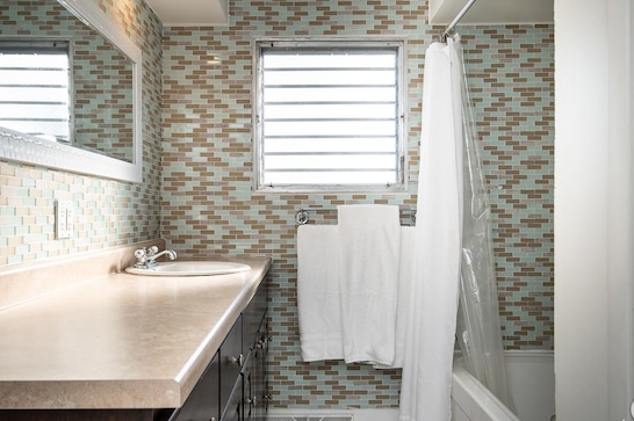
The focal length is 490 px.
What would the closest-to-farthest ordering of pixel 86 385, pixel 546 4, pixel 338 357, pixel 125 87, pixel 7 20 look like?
pixel 86 385, pixel 7 20, pixel 546 4, pixel 125 87, pixel 338 357

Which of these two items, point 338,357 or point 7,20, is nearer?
point 7,20

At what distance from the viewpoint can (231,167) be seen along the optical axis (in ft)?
8.89

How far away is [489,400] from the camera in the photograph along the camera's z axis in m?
2.04

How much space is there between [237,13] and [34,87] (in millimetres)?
1555

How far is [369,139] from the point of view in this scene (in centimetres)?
277

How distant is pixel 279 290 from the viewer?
2711 millimetres

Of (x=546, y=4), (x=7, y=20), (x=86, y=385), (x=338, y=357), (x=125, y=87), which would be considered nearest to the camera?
(x=86, y=385)

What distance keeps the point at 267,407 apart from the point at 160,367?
2.00 m

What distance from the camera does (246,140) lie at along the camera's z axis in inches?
107

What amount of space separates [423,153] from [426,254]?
500 mm

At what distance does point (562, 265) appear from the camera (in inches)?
54.0

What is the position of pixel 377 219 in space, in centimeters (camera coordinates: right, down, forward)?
(31, 5, 254)

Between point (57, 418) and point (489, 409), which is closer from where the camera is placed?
point (57, 418)

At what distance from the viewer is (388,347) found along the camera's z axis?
2.53 meters

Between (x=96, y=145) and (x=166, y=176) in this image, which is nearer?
(x=96, y=145)

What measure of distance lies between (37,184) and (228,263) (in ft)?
3.25

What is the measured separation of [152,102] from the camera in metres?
2.54

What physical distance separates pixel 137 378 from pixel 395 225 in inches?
76.2

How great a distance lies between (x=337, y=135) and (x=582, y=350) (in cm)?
179

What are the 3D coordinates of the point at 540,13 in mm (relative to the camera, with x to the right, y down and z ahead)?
(843, -745, 1860)

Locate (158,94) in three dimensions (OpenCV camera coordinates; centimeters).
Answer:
(-85, -63, 264)

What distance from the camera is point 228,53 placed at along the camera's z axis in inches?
106
